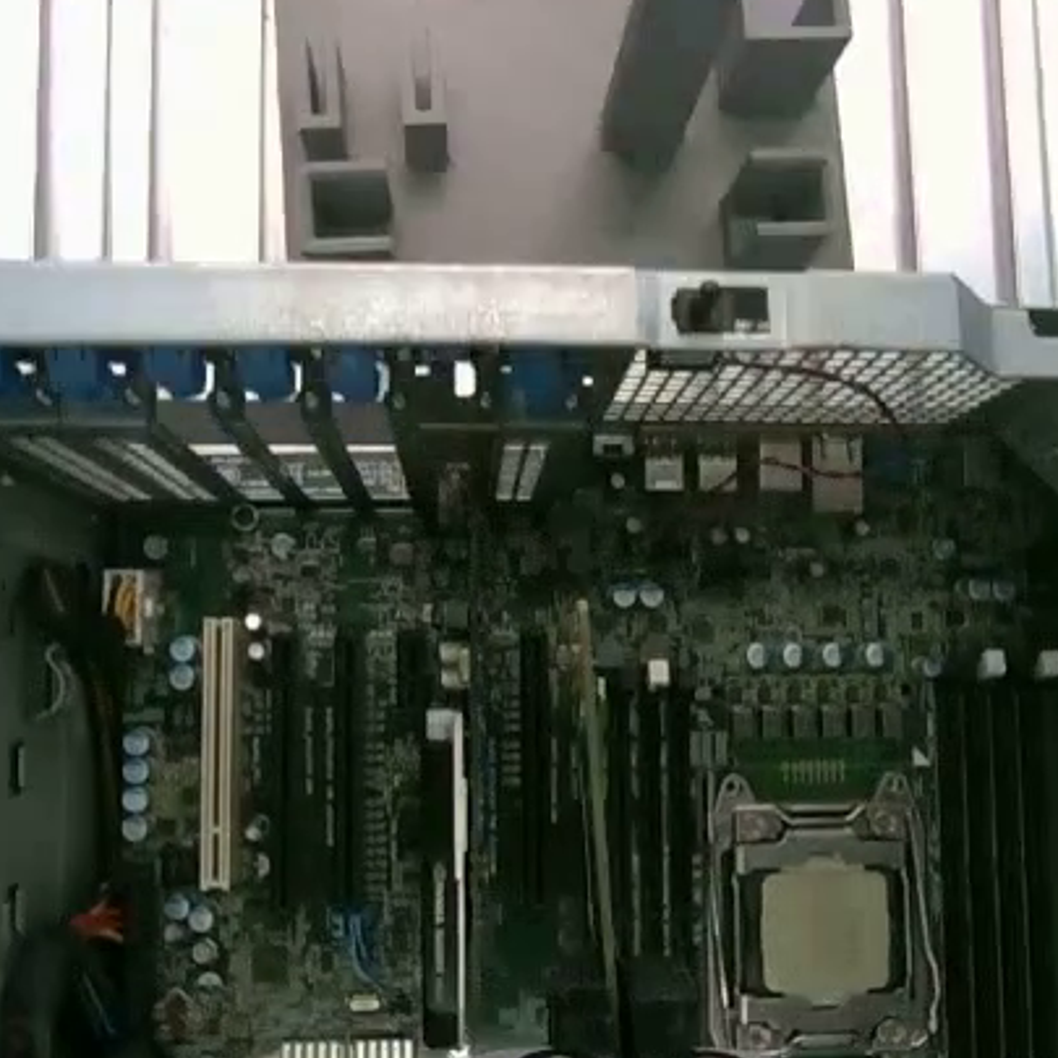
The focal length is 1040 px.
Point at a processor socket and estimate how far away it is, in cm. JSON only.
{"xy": [826, 915], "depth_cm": 34.2}
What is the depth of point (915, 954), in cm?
34.7
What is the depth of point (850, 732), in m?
0.351
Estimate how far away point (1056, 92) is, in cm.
40.2
